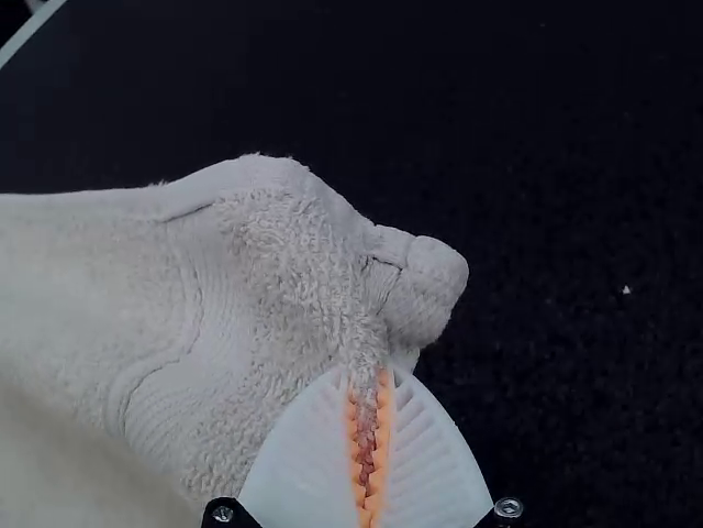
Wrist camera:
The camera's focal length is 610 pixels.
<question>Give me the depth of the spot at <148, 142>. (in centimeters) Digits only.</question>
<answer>31.9</answer>
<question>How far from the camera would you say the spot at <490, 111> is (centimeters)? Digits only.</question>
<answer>24.0</answer>
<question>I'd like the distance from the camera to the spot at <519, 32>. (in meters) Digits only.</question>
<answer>0.268</answer>
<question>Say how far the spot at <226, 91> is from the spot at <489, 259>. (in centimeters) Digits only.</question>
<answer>19.5</answer>
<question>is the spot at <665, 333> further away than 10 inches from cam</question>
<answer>no</answer>
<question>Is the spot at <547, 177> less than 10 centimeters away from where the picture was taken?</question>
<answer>no</answer>
